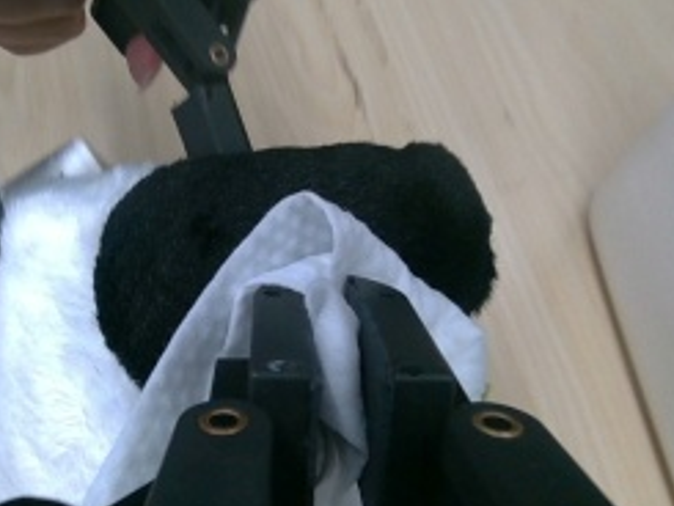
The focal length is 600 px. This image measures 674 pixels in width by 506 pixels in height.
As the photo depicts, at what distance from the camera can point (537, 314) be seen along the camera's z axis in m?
0.307

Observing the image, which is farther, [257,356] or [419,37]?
[419,37]

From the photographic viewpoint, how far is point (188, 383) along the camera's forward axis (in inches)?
4.18

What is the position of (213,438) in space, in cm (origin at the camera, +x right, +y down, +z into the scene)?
(-1.4, 2.1, 6.5)

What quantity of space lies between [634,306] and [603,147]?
11.3 centimetres

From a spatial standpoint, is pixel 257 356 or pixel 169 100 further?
pixel 169 100

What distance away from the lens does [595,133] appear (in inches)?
14.42

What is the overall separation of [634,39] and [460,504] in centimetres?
41.2

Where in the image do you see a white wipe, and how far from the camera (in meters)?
(301, 265), 0.112 meters

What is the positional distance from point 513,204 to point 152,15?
0.232m

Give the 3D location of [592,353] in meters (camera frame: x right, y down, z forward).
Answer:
(0.122, 0.049, 0.302)

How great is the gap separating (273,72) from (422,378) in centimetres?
31.0

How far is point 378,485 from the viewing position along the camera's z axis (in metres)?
0.078

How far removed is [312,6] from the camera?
1.262 ft

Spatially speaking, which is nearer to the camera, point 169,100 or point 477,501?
point 477,501

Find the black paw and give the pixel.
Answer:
(182, 251)

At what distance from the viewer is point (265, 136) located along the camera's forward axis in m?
0.334

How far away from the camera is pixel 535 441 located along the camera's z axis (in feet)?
0.225

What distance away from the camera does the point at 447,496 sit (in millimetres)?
73
